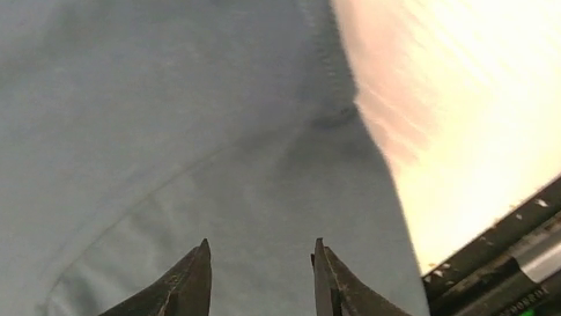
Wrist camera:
is the limp slate shirt at column 132, row 92 on the gripper's right side
(Y/N)
N
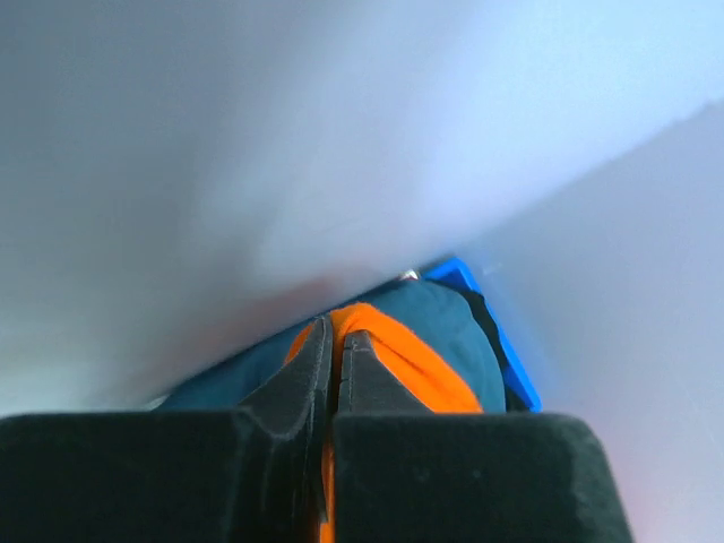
is the blue bin at column 454, row 272 on the gripper's right side
(Y/N)
Y
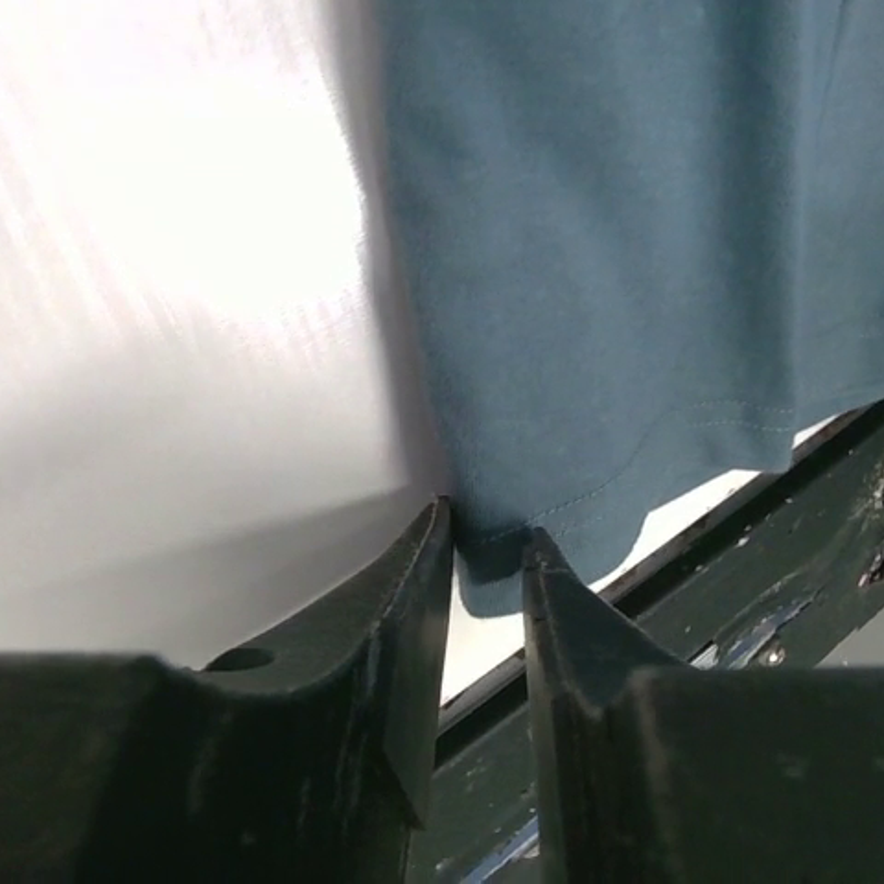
is the blue-grey cloth at column 698, row 225 on the gripper's right side
(Y/N)
Y
